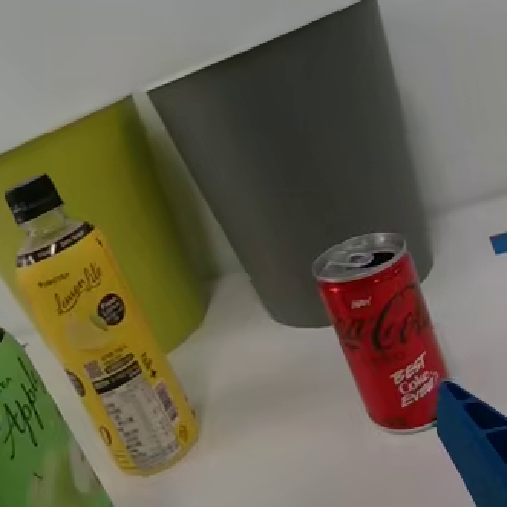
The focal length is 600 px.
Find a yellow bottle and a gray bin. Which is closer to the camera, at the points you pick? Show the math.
Yellow bottle: at (71, 284), depth: about 36.1 cm
Gray bin: at (288, 150), depth: about 43.3 cm
Comparison: 36.1 < 43.3
Answer: yellow bottle
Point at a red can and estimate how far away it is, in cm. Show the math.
Location: (376, 300)
Edges: (352, 239), (422, 427)
Size in the image = sqrt((422 - 352)^2 + (427 - 239)^2) = 201 px
Physical size: about 11.3 cm
Distance = focal length * physical size / size in the image = 600 * 11.3 / 201 = 33.7 cm
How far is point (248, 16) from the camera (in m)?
0.579
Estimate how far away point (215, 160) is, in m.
0.457
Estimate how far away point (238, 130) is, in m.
0.432
